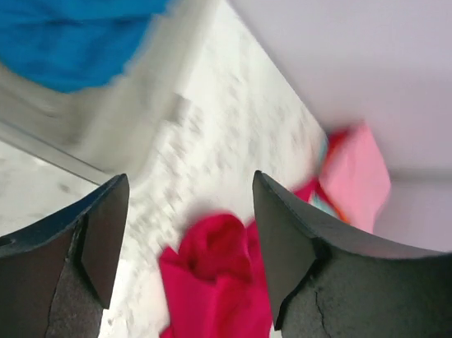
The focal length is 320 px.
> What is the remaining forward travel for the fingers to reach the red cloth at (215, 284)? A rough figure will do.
Around 45 millimeters.
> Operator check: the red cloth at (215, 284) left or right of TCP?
Right.
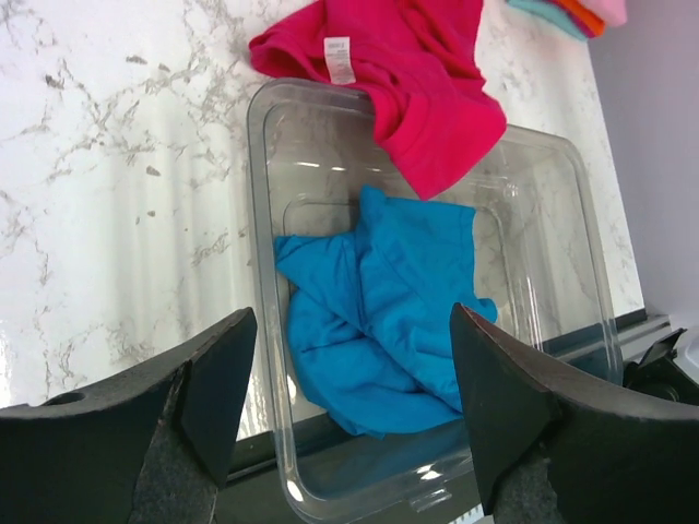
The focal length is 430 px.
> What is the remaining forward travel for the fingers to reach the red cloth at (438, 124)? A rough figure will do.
Around 241 millimeters.
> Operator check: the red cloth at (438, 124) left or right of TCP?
Right.
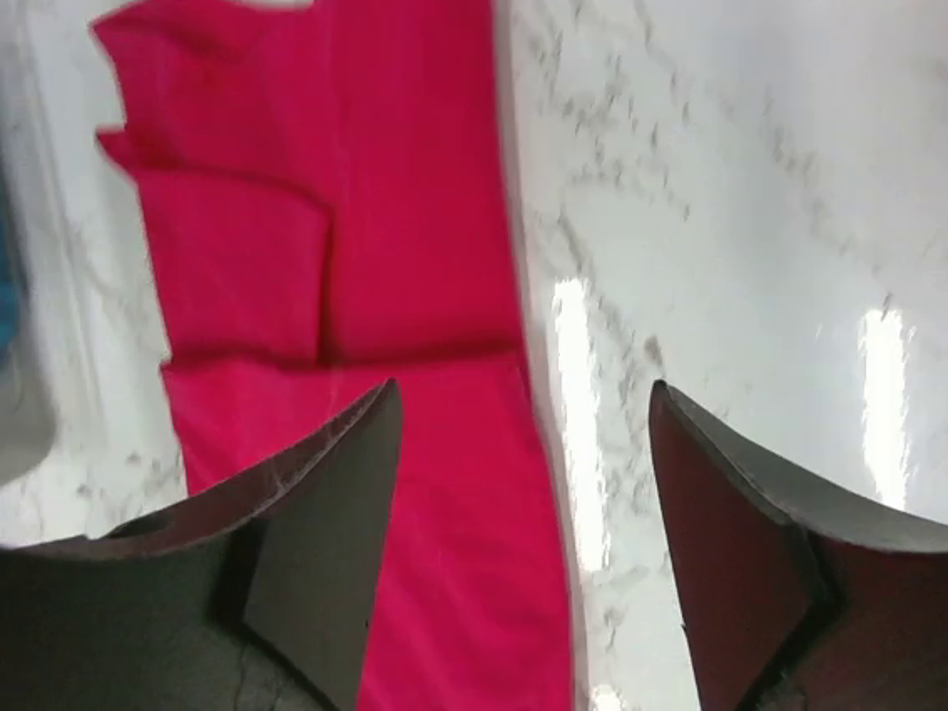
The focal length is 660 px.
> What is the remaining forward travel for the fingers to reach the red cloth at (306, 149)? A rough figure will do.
Around 189 millimeters.
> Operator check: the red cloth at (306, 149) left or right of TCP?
Left.
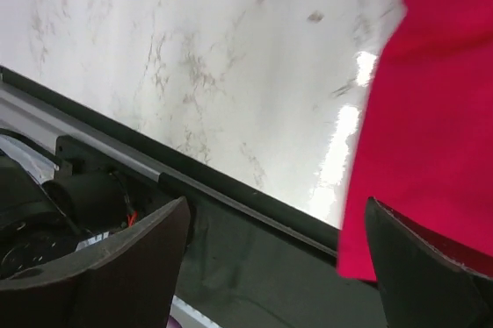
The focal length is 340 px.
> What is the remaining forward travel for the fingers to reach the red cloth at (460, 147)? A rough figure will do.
Around 59 millimeters.
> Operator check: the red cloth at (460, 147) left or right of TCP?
Right.
